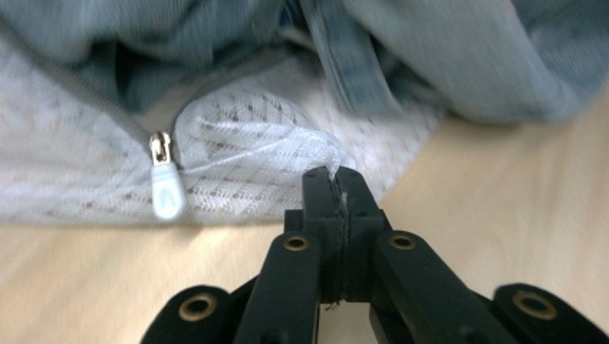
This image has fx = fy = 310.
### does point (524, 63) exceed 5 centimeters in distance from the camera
yes

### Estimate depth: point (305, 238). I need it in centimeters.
Around 6.9 centimeters.

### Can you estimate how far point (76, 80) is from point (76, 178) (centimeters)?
The distance is about 2.9 centimeters.

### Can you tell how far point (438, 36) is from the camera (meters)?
Roughly 0.098 meters.

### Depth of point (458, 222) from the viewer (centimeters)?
About 11.6 centimeters from the camera.

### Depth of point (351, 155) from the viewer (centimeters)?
I'd estimate 10.3 centimeters.

